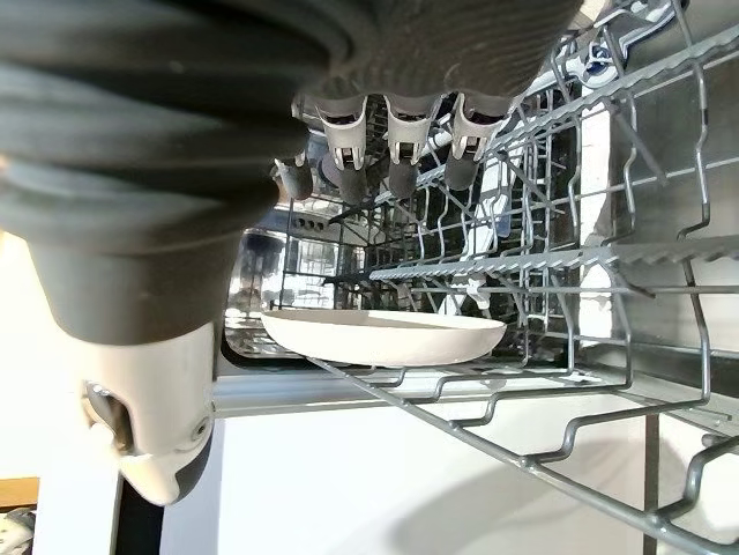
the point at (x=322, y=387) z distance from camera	335 mm
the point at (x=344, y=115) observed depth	131 mm
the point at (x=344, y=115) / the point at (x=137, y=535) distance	274 mm
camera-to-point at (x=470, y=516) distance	367 mm
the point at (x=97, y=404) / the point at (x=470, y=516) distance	396 mm
